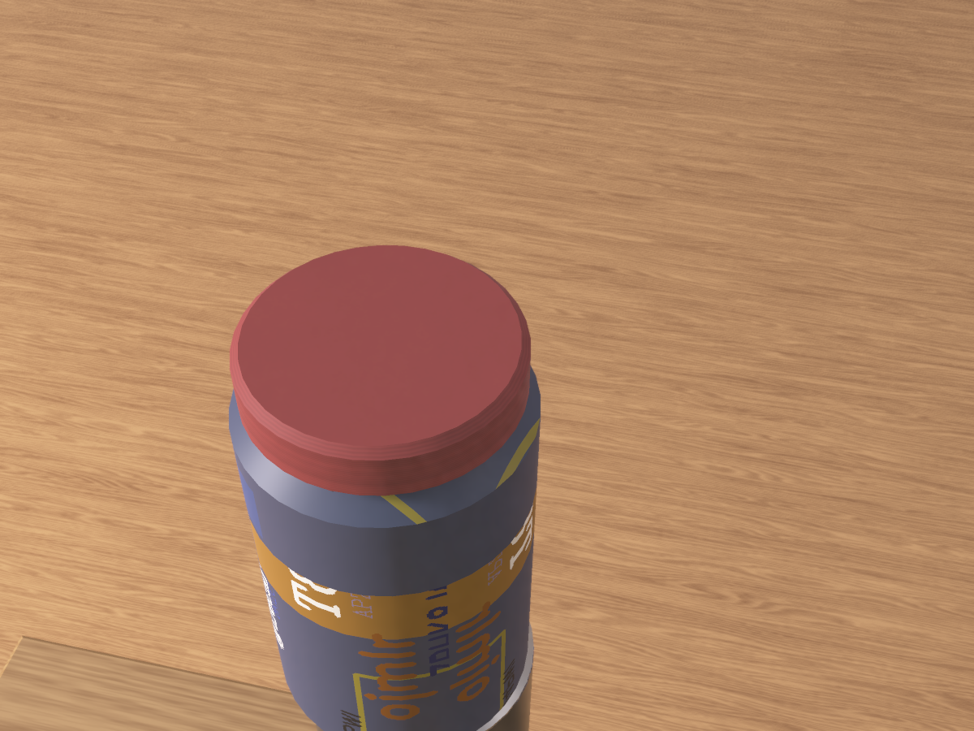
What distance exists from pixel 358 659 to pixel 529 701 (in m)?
0.092

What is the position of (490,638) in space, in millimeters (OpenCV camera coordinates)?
(1, 66, 294)

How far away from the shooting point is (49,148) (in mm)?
1938

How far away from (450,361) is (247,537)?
47.83 inches

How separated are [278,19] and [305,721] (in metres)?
1.899

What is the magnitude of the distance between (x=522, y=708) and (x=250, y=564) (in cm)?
108.7

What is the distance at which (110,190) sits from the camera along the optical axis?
1864mm

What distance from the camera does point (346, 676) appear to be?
292 millimetres

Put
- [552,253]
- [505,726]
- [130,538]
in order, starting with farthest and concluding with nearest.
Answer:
1. [552,253]
2. [130,538]
3. [505,726]

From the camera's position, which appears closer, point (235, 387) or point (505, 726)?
point (235, 387)

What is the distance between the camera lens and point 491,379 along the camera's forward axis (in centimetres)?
24.8

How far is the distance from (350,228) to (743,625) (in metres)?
0.828

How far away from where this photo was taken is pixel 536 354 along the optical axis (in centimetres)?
162.6

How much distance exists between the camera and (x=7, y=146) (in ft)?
6.365

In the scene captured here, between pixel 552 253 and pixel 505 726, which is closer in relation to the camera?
pixel 505 726

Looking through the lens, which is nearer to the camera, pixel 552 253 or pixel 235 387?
pixel 235 387

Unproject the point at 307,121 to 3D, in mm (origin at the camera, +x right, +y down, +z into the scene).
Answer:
(-293, -398, 1992)

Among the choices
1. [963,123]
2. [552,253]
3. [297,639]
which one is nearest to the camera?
[297,639]

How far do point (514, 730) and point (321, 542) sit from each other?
0.413ft

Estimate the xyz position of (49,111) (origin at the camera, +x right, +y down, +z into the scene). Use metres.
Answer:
(-0.719, -0.417, 2.007)

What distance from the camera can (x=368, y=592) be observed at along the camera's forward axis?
26.3 centimetres

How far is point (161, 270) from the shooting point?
173.8 centimetres

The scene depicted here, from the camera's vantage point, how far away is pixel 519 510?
270 mm
